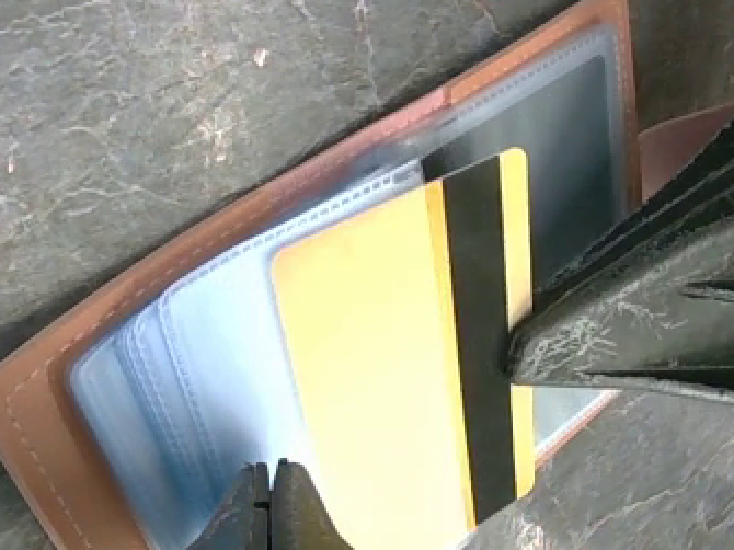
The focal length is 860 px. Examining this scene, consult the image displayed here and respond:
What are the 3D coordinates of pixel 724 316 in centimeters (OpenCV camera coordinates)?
(7.2, 0.9, 18.1)

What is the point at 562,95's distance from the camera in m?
0.191

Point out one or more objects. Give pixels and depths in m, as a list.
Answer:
- yellow credit card [388, 364]: 0.160 m

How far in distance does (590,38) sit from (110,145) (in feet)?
0.377

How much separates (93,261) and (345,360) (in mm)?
49

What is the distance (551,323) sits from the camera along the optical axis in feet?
0.568

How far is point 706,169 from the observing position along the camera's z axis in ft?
0.586

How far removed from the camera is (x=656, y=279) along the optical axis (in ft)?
0.559

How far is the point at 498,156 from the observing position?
0.167m

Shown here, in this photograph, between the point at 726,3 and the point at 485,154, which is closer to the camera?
the point at 485,154

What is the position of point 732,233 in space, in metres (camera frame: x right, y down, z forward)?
(0.067, -0.007, 0.167)

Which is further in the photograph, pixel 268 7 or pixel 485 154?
pixel 485 154

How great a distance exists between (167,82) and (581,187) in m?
0.107

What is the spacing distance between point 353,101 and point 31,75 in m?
0.060

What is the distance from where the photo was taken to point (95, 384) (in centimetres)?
12.4

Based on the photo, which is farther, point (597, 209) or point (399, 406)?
point (597, 209)

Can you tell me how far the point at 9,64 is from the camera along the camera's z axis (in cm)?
11.2

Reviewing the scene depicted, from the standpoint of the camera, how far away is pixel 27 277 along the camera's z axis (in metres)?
0.119
